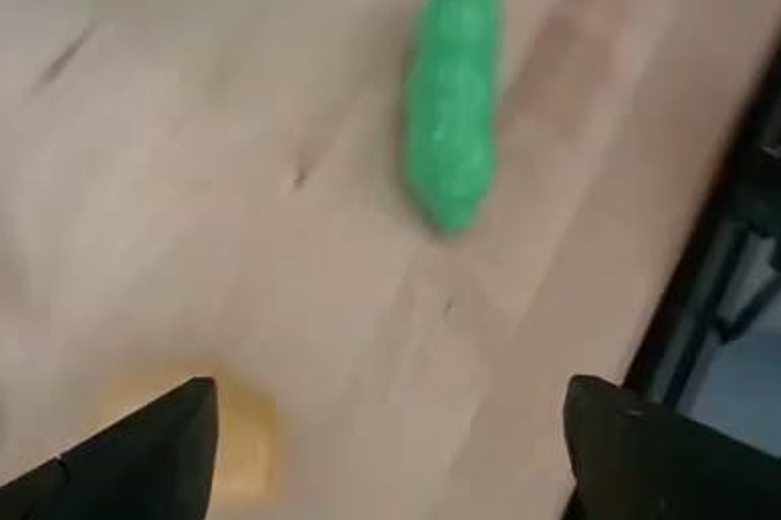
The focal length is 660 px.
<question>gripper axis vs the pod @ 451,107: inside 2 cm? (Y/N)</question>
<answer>N</answer>
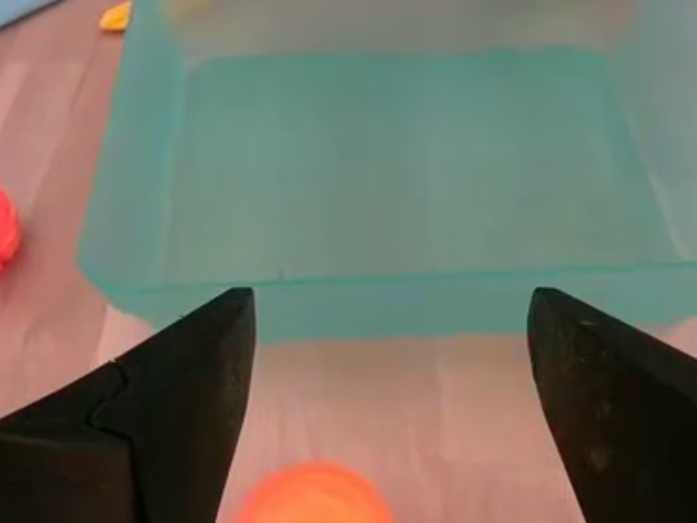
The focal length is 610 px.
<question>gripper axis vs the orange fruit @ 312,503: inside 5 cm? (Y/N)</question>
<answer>N</answer>
